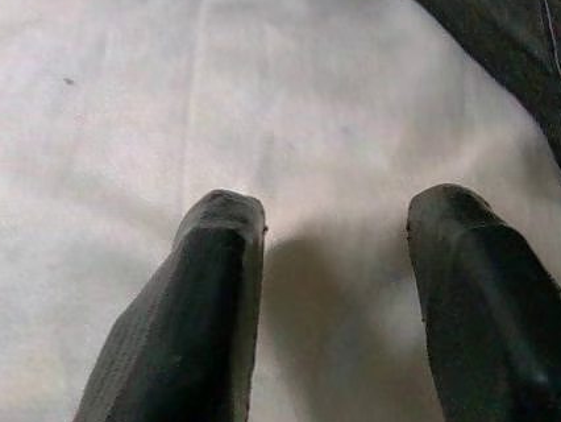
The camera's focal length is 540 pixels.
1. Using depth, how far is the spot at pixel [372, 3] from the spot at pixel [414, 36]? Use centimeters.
4 centimeters
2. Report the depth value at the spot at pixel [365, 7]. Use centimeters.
22 centimeters
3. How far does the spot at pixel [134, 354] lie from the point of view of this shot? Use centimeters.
6 centimeters
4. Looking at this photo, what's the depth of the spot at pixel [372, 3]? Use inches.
9 inches
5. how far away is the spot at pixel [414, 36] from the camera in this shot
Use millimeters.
197 millimeters
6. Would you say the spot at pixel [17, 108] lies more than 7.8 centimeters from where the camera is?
yes
